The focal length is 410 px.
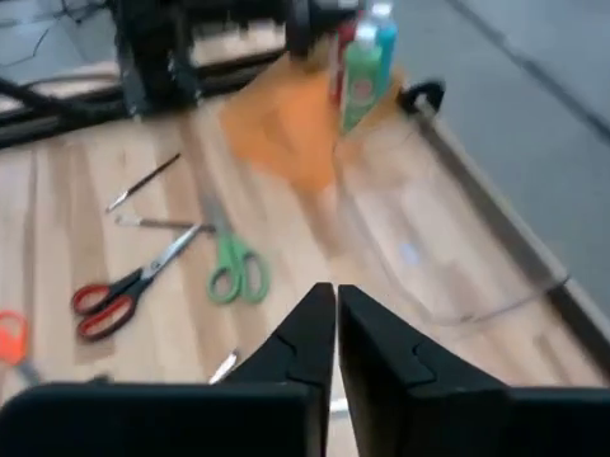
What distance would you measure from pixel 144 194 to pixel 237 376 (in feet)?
1.926

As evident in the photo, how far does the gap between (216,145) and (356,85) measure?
237mm

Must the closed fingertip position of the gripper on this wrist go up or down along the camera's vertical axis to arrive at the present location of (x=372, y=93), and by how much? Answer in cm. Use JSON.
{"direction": "up", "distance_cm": 20.9}

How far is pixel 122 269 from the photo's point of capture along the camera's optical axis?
526 mm

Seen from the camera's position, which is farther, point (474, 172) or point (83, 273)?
point (474, 172)

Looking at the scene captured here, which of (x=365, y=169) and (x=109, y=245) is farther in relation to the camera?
(x=365, y=169)

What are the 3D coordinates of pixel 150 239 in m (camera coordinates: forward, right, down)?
(0.552, -0.208, 0.015)

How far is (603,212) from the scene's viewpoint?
162.5cm

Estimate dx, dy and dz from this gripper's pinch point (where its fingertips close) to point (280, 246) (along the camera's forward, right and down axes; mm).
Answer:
(433, -41, 5)

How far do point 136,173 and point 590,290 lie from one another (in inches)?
59.36

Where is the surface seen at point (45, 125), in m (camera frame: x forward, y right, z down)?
(0.671, -0.430, -0.171)

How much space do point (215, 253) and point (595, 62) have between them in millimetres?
2519

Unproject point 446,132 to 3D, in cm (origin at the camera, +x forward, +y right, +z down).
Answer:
(64.3, 21.9, -14.9)

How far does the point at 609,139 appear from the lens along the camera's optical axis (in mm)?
1861

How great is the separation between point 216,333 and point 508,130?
1868 millimetres

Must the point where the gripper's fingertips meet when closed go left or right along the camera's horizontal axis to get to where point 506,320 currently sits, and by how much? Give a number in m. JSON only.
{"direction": "right", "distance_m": 0.224}

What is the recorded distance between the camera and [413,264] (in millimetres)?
523

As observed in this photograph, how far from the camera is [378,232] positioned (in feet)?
1.815

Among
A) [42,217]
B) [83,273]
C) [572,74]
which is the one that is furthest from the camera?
[572,74]

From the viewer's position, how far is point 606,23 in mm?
2418

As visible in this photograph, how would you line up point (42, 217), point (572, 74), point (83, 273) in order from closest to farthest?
point (83, 273) < point (42, 217) < point (572, 74)

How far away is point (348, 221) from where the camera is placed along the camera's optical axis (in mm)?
564

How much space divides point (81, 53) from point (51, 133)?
6.476 feet

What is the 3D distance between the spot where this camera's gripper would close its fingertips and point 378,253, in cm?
43.4

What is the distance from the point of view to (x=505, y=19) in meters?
2.474

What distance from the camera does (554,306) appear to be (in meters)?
0.484

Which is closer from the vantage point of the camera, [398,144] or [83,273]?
[83,273]
